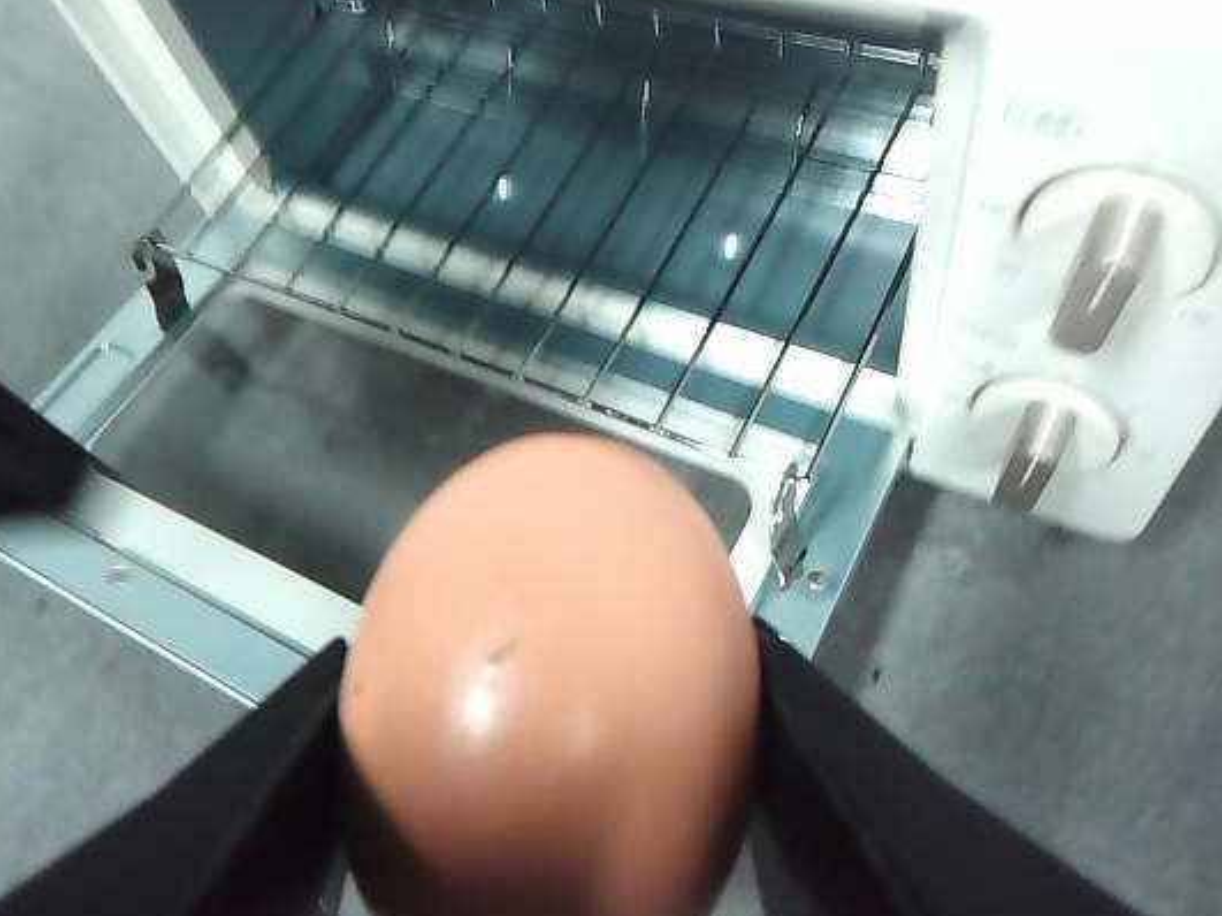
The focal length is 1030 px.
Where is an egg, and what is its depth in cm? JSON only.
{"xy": [553, 680], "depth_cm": 8.7}
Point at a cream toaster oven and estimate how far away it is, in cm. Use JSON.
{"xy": [829, 185], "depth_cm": 39.5}
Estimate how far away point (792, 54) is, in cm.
40.2
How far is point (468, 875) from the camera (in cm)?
8.6
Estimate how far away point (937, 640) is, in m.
0.32
